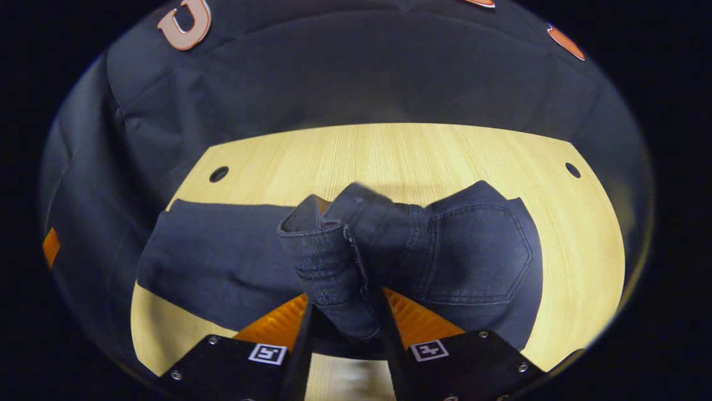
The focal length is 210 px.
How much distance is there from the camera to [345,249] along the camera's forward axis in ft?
0.35

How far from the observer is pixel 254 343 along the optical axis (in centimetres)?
6.1

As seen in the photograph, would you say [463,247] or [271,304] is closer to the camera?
[463,247]

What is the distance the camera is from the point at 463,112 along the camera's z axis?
1.244 feet

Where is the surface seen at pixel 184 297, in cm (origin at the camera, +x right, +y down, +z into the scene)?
(-26.7, 17.4, 20.5)

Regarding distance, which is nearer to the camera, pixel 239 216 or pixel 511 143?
pixel 239 216

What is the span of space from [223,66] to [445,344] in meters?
0.60

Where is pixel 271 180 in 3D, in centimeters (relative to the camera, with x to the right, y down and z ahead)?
(-16.0, -4.5, 36.7)

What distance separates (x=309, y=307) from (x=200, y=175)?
1.673ft

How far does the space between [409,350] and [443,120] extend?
0.48 metres

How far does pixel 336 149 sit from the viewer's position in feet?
1.30

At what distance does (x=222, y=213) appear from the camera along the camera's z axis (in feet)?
1.03

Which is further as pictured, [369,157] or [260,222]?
[369,157]

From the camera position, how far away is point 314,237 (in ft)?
0.33

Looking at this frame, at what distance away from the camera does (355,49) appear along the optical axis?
286 mm

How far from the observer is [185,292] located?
0.21 m

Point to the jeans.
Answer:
[474,253]

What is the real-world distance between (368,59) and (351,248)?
15.17 inches
